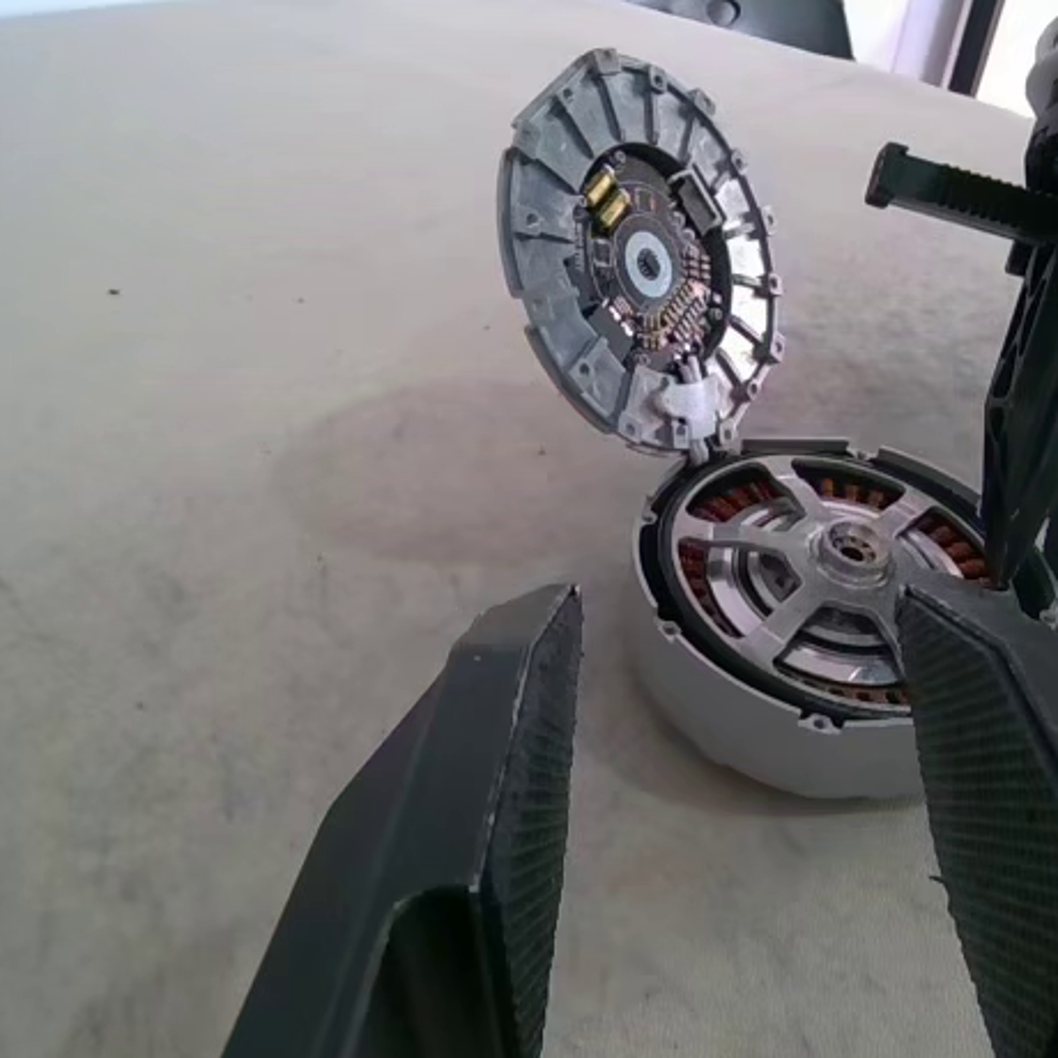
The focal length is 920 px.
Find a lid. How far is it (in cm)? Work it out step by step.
Position in the image: (635, 224)
Edges: (558, 77), (726, 445)
Span in pixels = sqrt((726 - 558)^2 + (445 - 77)^2) = 405 px
Real span ≈ 8.3 cm
Depth = focal length * real span / span in pixels = 920 * 8.3 / 405 = 18.9 cm
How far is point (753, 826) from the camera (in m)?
0.165
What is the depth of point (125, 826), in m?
0.151
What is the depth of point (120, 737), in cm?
16.5
